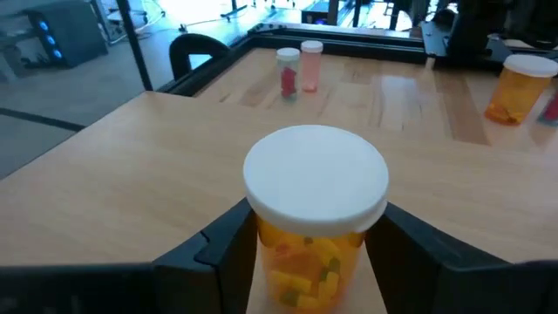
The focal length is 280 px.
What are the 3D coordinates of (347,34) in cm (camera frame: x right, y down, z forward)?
(12.3, -23.4, 52.5)

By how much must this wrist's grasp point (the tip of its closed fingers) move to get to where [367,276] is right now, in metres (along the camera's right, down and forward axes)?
(0.029, 0.035, 0.019)

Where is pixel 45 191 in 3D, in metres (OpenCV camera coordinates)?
(-0.148, 0.020, 0.175)

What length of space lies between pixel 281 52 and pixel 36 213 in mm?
275

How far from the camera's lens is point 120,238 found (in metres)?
0.148

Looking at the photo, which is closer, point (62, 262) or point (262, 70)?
point (62, 262)

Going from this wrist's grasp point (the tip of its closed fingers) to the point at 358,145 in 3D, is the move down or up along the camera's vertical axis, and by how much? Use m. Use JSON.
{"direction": "up", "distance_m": 0.023}

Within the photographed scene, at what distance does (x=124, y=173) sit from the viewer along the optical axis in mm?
185

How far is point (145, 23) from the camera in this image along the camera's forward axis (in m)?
3.334

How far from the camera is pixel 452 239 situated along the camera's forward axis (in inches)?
2.74

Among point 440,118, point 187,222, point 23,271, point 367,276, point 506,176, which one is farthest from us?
point 440,118

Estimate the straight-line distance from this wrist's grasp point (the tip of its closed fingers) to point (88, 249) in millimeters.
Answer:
117

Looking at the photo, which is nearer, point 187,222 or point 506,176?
point 187,222

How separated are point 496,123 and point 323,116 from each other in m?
0.197

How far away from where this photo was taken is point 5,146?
1698 millimetres

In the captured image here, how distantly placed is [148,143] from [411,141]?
0.645ft

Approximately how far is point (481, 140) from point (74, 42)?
10.471 ft

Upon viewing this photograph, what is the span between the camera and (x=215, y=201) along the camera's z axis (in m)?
0.166

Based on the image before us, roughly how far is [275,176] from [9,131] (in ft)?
8.207

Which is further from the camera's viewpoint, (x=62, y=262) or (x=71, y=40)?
(x=71, y=40)

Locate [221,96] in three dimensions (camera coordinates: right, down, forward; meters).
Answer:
(-0.081, -0.085, 0.377)

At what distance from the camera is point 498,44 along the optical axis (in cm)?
45.9

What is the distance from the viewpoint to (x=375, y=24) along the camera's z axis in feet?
9.355

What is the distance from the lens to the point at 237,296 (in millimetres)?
76

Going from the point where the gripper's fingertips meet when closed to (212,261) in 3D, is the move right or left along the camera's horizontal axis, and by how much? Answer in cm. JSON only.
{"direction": "left", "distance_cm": 2.5}

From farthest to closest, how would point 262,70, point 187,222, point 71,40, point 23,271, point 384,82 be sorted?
point 71,40
point 262,70
point 384,82
point 187,222
point 23,271

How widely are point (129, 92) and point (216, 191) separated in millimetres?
2421
